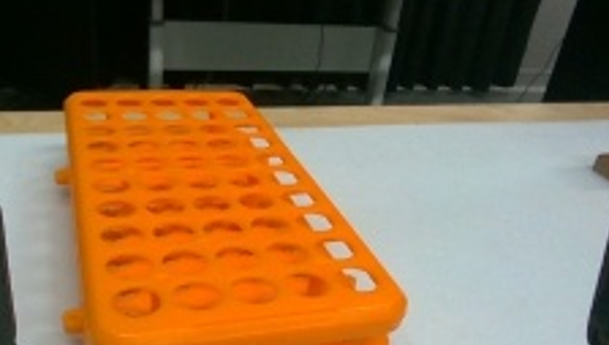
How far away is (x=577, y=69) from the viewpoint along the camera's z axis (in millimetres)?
1627

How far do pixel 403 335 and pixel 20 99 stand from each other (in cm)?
186.9

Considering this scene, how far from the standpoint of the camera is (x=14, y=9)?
1716mm

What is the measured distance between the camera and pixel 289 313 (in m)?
0.219

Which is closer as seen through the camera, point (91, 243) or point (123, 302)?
point (123, 302)

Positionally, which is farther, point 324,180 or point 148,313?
point 324,180

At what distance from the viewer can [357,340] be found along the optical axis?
0.781ft

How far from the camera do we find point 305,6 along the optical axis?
2158 millimetres

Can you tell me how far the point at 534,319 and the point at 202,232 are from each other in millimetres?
184

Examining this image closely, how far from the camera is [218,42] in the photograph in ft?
6.047

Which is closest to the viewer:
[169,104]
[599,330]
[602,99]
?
[599,330]

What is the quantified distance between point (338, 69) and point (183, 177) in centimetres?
177.2

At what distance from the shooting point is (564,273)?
1.203 feet

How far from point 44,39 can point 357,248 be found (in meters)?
1.685

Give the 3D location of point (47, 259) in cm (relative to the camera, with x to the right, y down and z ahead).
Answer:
(-13.6, 4.6, 29.8)

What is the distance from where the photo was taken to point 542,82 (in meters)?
2.938

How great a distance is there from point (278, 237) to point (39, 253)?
0.136 m

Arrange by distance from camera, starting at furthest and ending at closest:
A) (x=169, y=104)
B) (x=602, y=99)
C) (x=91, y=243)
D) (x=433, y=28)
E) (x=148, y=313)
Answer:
(x=433, y=28)
(x=602, y=99)
(x=169, y=104)
(x=91, y=243)
(x=148, y=313)

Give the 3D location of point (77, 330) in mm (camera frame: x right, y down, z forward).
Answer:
(-96, 67, 238)

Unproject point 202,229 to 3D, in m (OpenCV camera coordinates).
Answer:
(-0.046, 0.026, 0.261)

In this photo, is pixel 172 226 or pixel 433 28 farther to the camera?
pixel 433 28

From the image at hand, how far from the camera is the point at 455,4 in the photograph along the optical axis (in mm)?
2560

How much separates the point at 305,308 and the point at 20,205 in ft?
0.695
